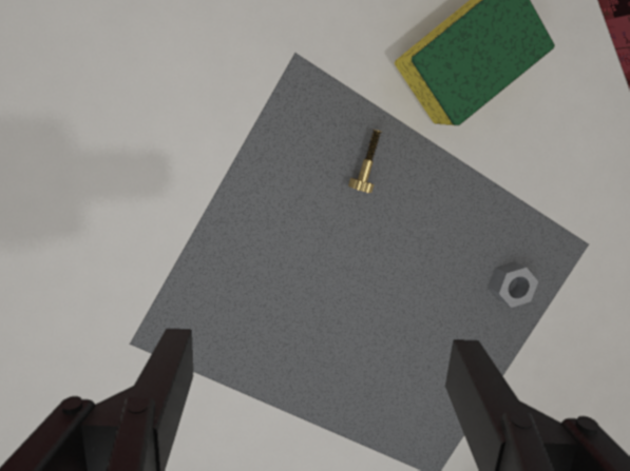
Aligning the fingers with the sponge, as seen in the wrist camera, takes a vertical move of 7 cm up.
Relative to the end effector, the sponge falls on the right.
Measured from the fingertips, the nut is 35 cm away.
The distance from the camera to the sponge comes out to 37 cm.
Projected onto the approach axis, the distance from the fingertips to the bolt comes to 26 cm.
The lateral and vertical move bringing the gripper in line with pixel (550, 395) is 23 cm to the right and 24 cm down.
